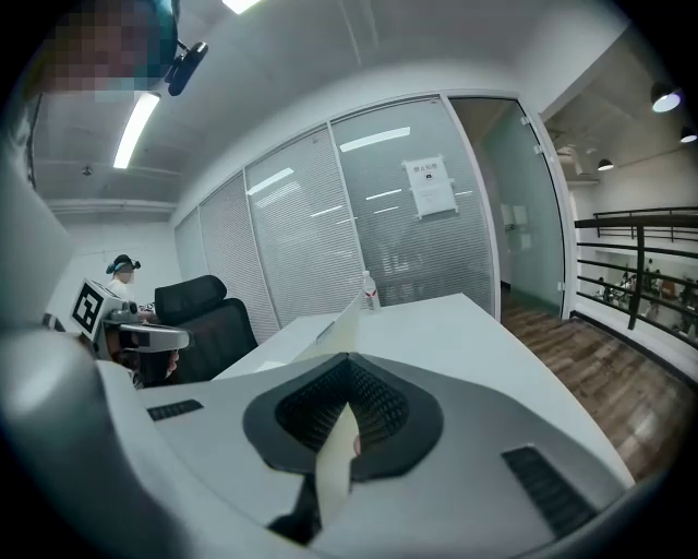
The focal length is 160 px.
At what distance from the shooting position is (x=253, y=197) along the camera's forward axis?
1.350 meters

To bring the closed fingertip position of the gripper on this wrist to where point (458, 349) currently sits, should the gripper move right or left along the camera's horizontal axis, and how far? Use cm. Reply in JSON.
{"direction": "right", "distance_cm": 28.4}

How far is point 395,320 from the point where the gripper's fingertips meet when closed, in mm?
586

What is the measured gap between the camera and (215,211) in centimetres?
149.2

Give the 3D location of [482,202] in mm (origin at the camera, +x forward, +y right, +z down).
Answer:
(905, 911, -522)

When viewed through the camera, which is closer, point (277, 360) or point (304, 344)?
point (277, 360)

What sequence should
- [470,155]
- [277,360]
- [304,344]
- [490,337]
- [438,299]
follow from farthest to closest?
[470,155], [438,299], [304,344], [277,360], [490,337]

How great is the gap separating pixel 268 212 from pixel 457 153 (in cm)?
158.0

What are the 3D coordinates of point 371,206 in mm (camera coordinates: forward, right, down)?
(1137, 150, -515)

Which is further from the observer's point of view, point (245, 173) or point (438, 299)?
point (245, 173)

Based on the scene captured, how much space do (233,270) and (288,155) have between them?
4.138 ft

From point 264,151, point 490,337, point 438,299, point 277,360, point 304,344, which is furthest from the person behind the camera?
point 264,151

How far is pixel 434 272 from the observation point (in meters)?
1.104

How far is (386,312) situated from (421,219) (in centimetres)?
71.9

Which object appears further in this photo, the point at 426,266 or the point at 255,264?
the point at 255,264

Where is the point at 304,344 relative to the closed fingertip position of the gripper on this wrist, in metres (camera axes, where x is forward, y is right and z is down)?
(0.509, -0.174, 0.210)

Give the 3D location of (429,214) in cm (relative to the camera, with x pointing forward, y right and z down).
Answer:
(103.6, 54.0, -43.7)

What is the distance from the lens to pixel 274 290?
1.469 meters

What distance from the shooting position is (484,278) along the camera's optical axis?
100.5 centimetres

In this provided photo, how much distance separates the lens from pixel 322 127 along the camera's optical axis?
1.089 meters

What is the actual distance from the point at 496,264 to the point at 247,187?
2.236 meters

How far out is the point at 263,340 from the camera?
5.392ft

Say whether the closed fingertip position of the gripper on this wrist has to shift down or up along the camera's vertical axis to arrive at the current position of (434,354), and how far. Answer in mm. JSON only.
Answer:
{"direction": "down", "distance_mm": 144}

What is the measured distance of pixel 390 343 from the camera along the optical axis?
492 millimetres

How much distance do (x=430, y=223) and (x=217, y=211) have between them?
211.7 cm

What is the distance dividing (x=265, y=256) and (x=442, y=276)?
149.0cm

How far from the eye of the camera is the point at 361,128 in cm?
102.4
